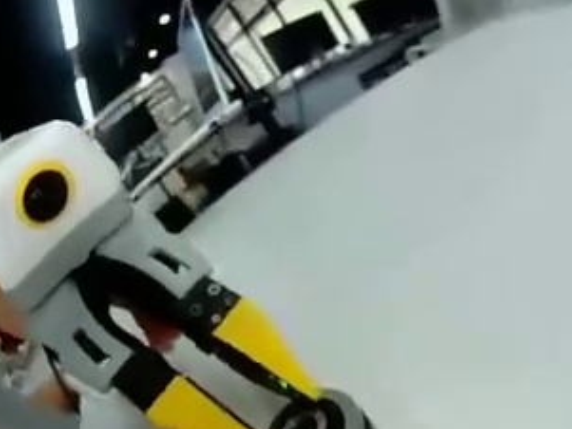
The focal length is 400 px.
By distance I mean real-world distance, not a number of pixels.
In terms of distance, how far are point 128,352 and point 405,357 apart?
11.5 centimetres

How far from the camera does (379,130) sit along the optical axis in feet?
1.595

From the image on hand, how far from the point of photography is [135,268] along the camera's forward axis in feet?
0.574

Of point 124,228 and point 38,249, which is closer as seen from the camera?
point 38,249

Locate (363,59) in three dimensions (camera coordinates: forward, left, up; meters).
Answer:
(2.034, -0.391, 0.848)

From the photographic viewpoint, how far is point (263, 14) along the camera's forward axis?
4.510 metres

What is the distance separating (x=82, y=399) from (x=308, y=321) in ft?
0.906

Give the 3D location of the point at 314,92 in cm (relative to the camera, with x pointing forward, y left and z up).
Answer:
(214.0, -13.9, 67.7)

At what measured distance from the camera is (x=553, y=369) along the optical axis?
10.6 cm

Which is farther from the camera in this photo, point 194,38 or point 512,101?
point 194,38

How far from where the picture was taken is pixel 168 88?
5094 millimetres

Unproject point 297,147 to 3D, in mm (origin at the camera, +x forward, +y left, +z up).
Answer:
(676, -17, 115)

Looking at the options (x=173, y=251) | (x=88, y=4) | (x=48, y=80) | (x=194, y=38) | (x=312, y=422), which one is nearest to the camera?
(x=312, y=422)

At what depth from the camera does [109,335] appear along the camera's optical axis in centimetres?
15.2

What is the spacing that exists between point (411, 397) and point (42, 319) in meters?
0.166

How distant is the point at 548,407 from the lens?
0.096 meters

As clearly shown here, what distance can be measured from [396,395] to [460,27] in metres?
1.643

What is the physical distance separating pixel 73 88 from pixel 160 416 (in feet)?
16.869

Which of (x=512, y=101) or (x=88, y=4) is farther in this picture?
(x=88, y=4)

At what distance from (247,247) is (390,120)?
0.248 metres

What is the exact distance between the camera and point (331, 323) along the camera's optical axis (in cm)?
20.7

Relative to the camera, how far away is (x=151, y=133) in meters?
3.473

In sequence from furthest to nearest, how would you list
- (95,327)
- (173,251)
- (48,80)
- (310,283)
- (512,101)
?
1. (48,80)
2. (512,101)
3. (310,283)
4. (173,251)
5. (95,327)
